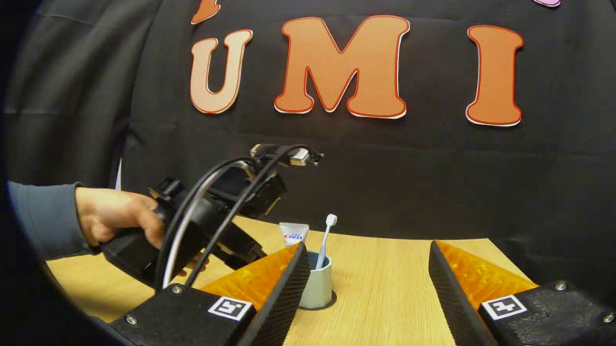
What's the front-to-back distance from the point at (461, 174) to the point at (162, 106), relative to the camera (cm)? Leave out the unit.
35
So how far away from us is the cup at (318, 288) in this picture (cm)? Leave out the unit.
38
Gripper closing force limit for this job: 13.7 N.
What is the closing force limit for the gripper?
13.7 N
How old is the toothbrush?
The photo doesn't show how old the toothbrush is, so I can't tell.
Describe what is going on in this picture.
A hand on the left holds a black device with cables beside a light wooden table, where a pale cup holds a toothbrush and a tube. The camera's own gripper fingers, black and orange with square printed markers, reach in from the bottom. Behind the table is a black cloth with large orange and peach letters on it.
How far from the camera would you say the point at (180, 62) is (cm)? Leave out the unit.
84
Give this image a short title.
Tabletop gripper scene with black backdrop
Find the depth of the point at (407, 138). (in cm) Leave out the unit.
60
